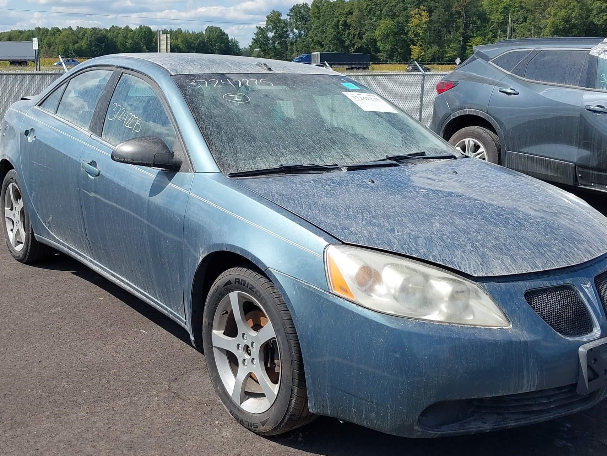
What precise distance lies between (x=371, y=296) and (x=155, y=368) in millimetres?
1641

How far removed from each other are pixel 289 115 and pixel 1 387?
80.1 inches

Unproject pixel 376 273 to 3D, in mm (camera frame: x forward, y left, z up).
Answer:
(2794, -273, -169)

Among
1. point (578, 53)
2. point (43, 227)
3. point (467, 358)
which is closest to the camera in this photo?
point (467, 358)

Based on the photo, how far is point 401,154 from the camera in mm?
4126

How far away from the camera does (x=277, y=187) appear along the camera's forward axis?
3.38 metres

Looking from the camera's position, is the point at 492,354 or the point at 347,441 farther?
the point at 347,441

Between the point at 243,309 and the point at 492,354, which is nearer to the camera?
the point at 492,354

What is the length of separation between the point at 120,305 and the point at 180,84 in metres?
1.65

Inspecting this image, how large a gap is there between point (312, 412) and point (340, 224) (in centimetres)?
75

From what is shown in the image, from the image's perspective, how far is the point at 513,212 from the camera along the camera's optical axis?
10.9 feet

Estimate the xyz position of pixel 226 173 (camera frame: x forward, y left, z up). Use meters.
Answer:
(3.48, 0.36, 0.26)

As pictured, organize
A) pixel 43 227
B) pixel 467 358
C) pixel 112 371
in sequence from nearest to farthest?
pixel 467 358, pixel 112 371, pixel 43 227

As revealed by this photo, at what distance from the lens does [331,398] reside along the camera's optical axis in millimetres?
2851

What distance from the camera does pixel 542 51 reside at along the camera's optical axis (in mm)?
8446

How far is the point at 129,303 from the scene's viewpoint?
193 inches

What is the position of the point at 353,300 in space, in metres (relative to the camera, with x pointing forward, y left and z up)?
(2.75, -0.19, -0.27)

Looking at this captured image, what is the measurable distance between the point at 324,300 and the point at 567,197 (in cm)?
168

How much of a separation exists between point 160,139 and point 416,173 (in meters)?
1.32

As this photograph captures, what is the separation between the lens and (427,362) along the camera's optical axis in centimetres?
267

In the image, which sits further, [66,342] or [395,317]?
[66,342]

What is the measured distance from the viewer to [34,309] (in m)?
4.76

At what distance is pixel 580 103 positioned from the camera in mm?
7636
